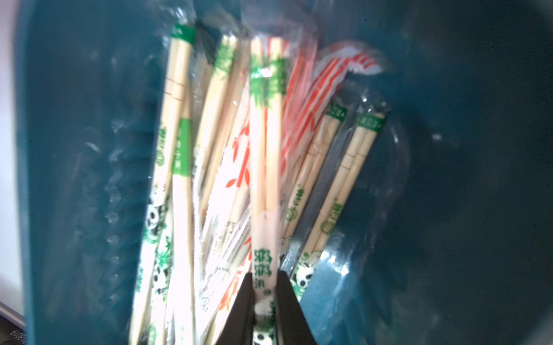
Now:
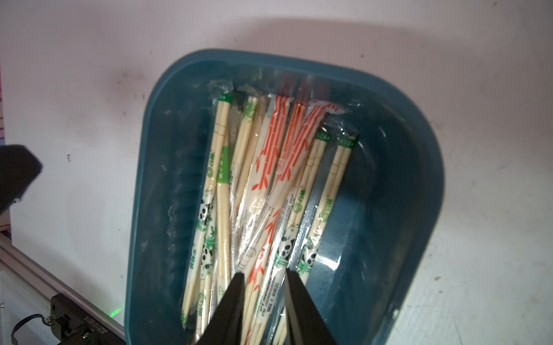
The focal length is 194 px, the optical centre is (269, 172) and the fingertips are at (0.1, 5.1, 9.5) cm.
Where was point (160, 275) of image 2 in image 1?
[100, 295]
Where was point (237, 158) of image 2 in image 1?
[203, 138]
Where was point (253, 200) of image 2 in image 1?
[227, 202]
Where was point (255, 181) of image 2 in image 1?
[231, 175]
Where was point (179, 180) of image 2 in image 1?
[119, 166]
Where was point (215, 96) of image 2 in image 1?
[166, 30]
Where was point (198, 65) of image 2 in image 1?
out of view
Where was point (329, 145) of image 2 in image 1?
[342, 126]
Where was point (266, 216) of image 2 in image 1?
[246, 226]
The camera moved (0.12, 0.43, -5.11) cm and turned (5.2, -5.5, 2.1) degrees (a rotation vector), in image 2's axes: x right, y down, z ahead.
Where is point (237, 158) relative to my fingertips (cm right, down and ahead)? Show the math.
Match in image 1: (203, 138)
Lens distortion: small
With the camera's turn undone = (203, 138) rotated by (-5.2, 5.5, -2.1) degrees = (223, 159)
Disparity in x = 223 - 237 = -14 px
Pixels from centre = 223 - 269 = -46 px
Depth = (focal length * move right - pixels from centre * move ahead) / disparity = (194 * 0.12 - (-46) * (-5.11)) / (-14) = (23.28 - 235.06) / (-14) = -211.78 / (-14) = 15.1 cm
Right of the camera = (x - centre x) * depth / focal length = (237 - 269) * 15.1 / 194 = -2.5 cm
Down from the camera = (y - centre y) * depth / focal length = (158 - 172) * 15.1 / 194 = -1.1 cm
From the fingertips = (right, down, depth) - fingertips = (-2.5, -1.1, 15.1) - (0.1, 5.1, 9.5) = (-2.6, -6.2, 5.6) cm
Between the fingers? no
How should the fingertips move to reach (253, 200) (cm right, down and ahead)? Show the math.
Match in image 1: (227, 202)
Lens distortion: small
With the camera's turn undone = (227, 202) rotated by (-5.2, 5.5, -2.1) degrees = (247, 221)
Disparity in y = 221 - 200 = 21 px
Pixels from centre = 221 - 172 = 49 px
Depth = (focal length * move down - pixels from centre * move ahead) / disparity = (194 * 0.43 - 49 * (-5.11)) / 21 = (83.42 - (-250.39)) / 21 = 333.81 / 21 = 15.9 cm
Right of the camera = (x - centre x) * depth / focal length = (253 - 269) * 15.9 / 194 = -1.3 cm
Down from the camera = (y - centre y) * depth / focal length = (200 - 172) * 15.9 / 194 = 2.3 cm
From the fingertips = (right, down, depth) - fingertips = (-1.3, 2.3, 15.9) - (0.1, 5.1, 9.5) = (-1.4, -2.8, 6.4) cm
Between the fingers? no
